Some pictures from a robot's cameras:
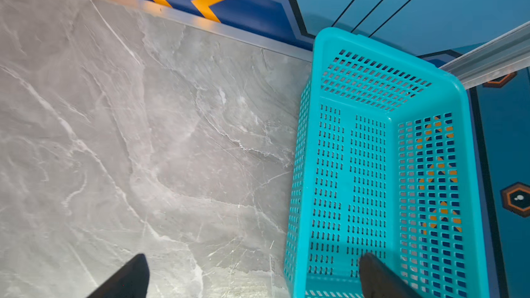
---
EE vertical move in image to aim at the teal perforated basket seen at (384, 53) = Up
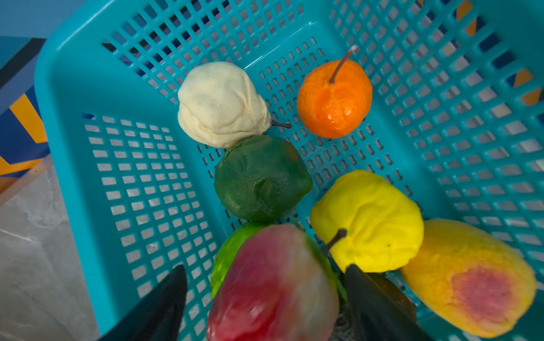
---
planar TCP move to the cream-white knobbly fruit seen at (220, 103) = 37 mm left, then 63 mm up
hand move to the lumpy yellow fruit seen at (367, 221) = 62 mm right, then 7 mm up, then 30 mm forward
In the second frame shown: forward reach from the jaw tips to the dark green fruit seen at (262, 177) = 54 mm
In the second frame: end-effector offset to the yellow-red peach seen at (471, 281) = 119 mm right, then 17 mm down, then 11 mm forward
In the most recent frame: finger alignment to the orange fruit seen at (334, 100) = 51 mm right, then 65 mm up
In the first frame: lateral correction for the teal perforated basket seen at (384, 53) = Right
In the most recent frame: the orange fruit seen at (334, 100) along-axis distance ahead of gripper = 91 mm
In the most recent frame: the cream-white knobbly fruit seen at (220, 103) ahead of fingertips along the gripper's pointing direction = 90 mm
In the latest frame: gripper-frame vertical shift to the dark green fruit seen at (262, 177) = 23 mm up
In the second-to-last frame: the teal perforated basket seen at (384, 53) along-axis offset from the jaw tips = 257 mm
